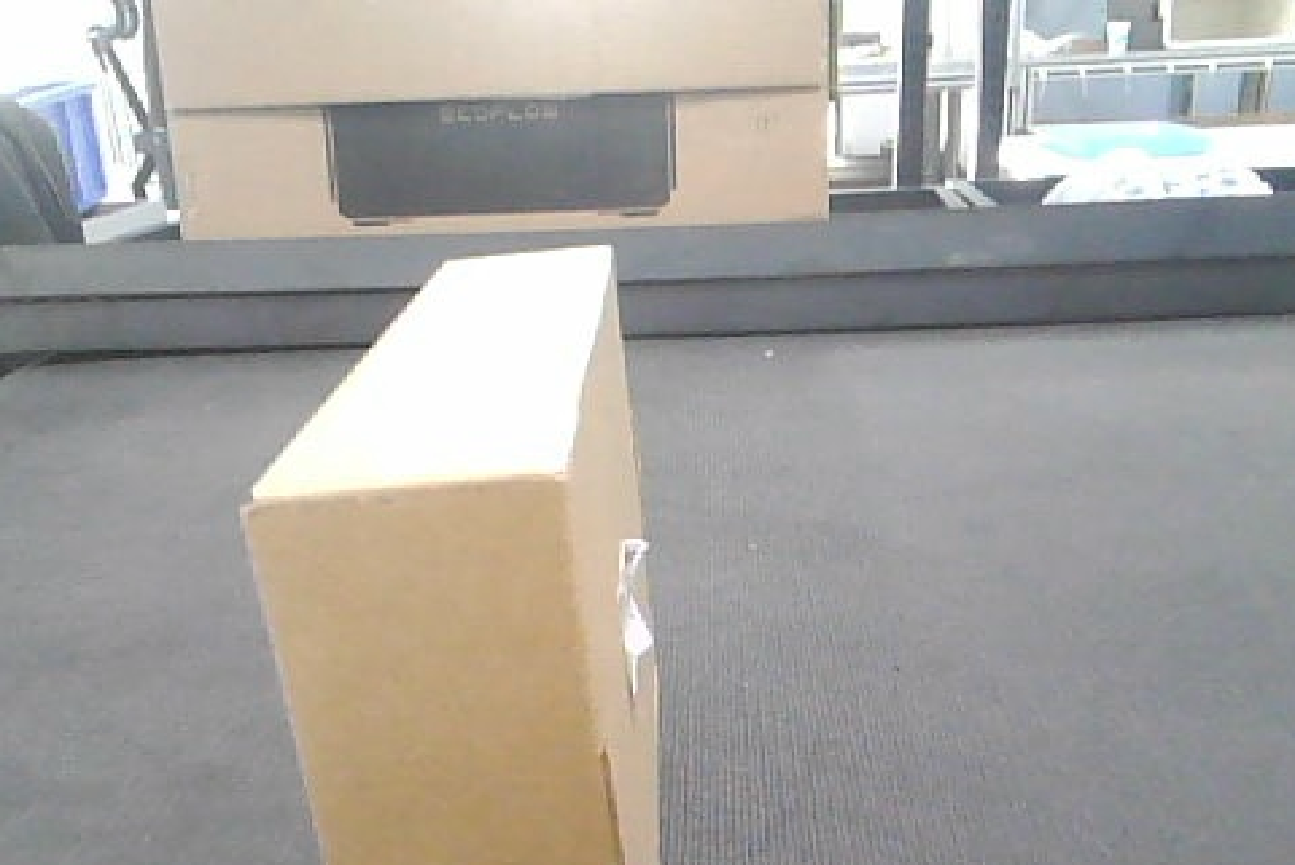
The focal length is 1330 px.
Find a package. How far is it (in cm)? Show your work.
Pixel: (615, 160)
Opposite edges: (180, 174), (826, 155)
Span in pixels = √((826 − 180)² + (174 − 155)²) = 646 px
Real span ≈ 47.6 cm
Depth = focal length × real span ÷ span in pixels = 1330 × 47.6 ÷ 646 = 98.0 cm
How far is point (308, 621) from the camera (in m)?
0.228
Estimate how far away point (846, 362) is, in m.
0.892
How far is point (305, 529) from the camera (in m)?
0.221
